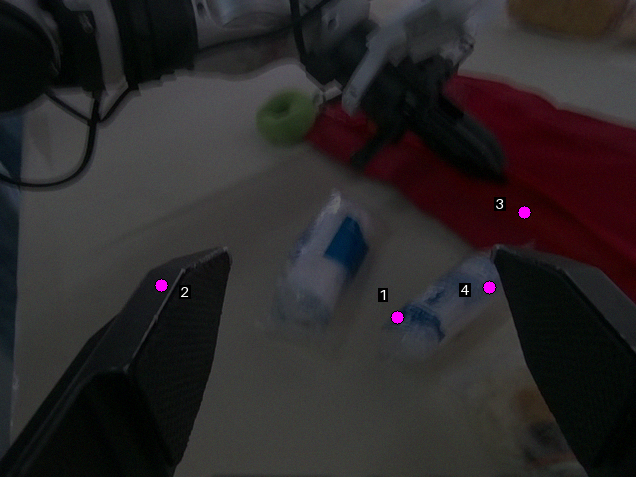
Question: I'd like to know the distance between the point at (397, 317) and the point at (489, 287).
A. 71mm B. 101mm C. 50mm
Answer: C. 50mm

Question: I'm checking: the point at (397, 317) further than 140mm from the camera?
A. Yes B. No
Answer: A. Yes

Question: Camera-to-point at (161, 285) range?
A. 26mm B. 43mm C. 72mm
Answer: C. 72mm

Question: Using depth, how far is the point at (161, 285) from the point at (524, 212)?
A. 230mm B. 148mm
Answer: A. 230mm

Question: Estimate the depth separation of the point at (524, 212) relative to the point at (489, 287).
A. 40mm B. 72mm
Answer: A. 40mm

